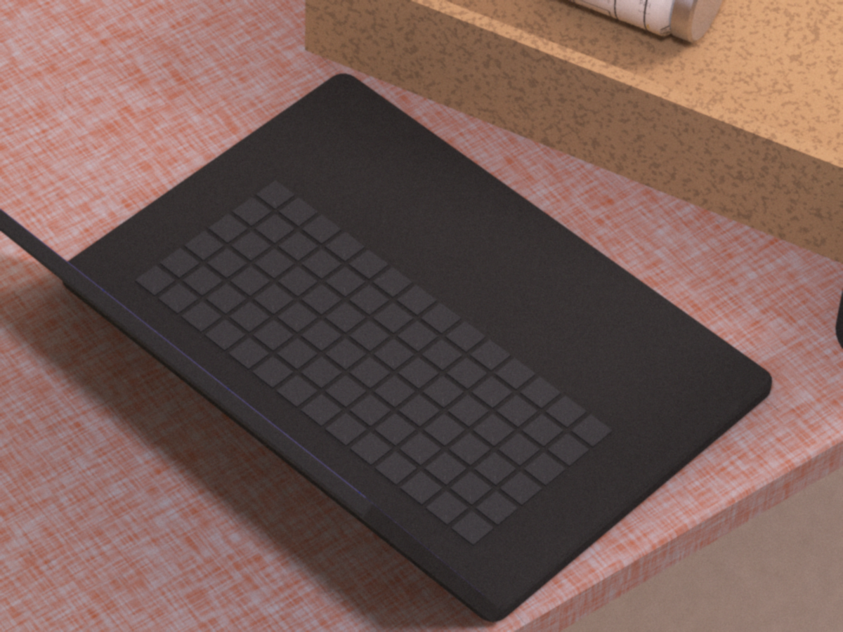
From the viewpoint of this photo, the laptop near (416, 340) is 6 ft away.
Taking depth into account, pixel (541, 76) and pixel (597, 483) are 1 ft apart.
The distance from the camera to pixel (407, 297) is 6 ft.
